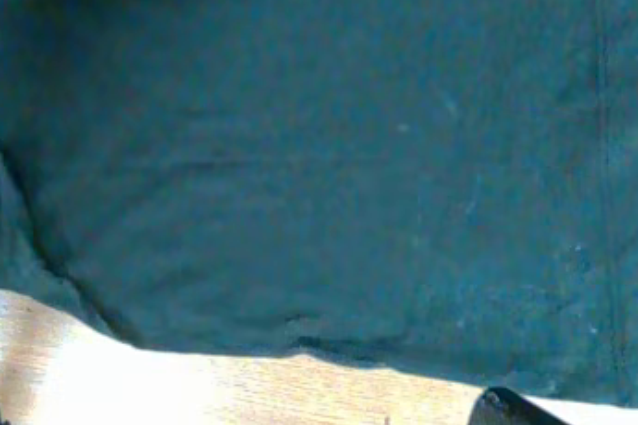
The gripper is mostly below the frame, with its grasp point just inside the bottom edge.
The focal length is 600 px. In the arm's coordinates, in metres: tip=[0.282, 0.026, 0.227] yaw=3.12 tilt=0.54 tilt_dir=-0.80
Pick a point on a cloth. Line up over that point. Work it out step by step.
Cloth: at (263, 109)
Where the gripper would land: (416, 246)
Error right in the picture: about -0.085 m
Error up in the picture: about 0.073 m
Picture right, in the arm's axes = (cos(yaw), sin(yaw)) = (cos(3.12), sin(3.12)) = (-1.000, 0.022)
Picture up, in the arm's axes = (-sin(yaw), cos(yaw)) = (-0.022, -1.000)
Move = error right * picture right + error up * picture up = -0.085 * (-1.000, 0.022) + 0.073 * (-0.022, -1.000) = (0.083, -0.075) m
New position = tip + move = (0.282, 0.026) + (0.083, -0.075) = (0.365, -0.049) m
Length of the move = sqrt(0.083^2 + (-0.075)^2) = 0.112 m
Lined up to begin with (within 0.02 m)? 0.112 >= 0.02, so no
